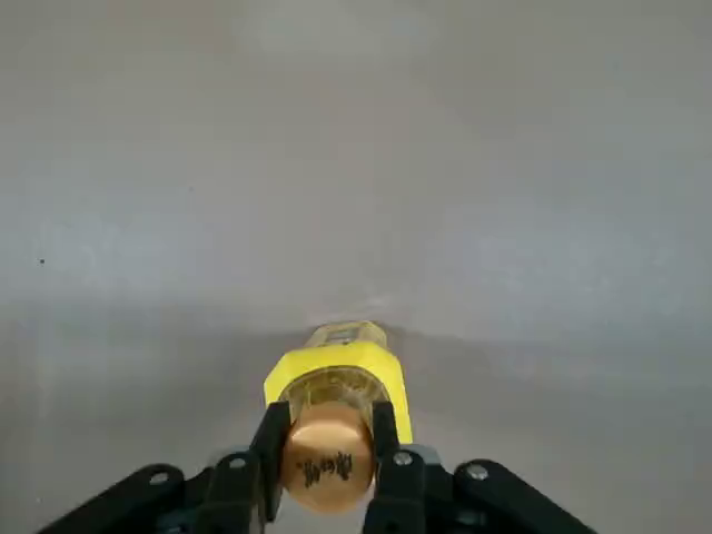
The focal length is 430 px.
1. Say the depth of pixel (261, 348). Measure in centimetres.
Approx. 35 centimetres.
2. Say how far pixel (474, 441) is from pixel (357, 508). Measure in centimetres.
Approx. 10 centimetres.
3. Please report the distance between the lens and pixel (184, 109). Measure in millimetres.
Approx. 360 millimetres.
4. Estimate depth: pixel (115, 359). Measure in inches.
Approx. 14 inches.
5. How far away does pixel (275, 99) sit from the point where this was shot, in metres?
Approx. 0.36 metres.
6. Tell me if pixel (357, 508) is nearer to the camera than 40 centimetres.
Yes.
